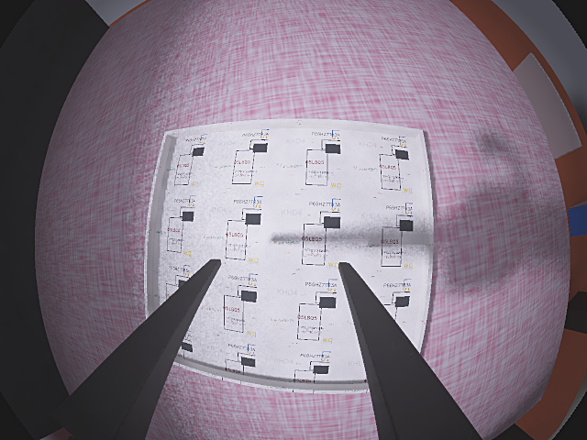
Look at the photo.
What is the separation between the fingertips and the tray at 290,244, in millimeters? That's about 32 mm.
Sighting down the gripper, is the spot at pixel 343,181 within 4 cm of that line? Nope
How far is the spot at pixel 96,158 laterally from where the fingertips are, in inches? 10.9 in left or so.
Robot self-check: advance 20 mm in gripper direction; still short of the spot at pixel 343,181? Yep
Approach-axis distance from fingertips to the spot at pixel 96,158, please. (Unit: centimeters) It's 10.5 cm.
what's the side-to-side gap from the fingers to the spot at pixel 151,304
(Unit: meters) Close to 0.127 m left.
